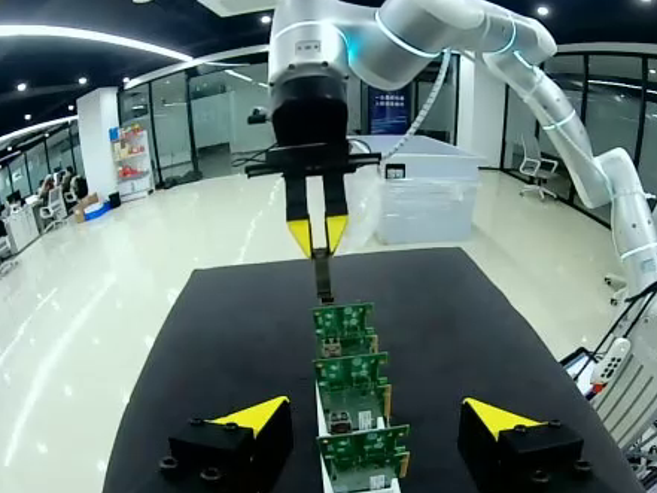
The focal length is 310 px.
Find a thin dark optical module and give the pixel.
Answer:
[322, 274]

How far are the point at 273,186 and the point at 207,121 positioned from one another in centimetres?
206.2

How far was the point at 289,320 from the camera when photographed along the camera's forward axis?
0.546 meters

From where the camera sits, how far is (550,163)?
12.393 ft

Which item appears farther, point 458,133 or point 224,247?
point 458,133

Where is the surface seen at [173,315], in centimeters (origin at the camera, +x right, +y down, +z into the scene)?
(-32.6, 12.9, 58.4)

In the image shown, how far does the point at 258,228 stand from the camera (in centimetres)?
309.1

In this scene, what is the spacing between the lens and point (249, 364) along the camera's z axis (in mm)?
453

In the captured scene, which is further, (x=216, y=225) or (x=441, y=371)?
(x=216, y=225)

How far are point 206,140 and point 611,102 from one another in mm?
6249

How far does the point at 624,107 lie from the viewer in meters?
2.225

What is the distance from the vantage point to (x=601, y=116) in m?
2.640

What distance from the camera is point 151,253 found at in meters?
2.891

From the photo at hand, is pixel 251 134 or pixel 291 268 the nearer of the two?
pixel 291 268

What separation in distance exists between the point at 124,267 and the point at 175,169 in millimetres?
3208

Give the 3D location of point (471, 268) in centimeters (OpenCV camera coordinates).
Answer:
(32.5, 4.7, 66.4)

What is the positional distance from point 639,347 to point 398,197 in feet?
6.558

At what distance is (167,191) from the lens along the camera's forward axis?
210.90 inches
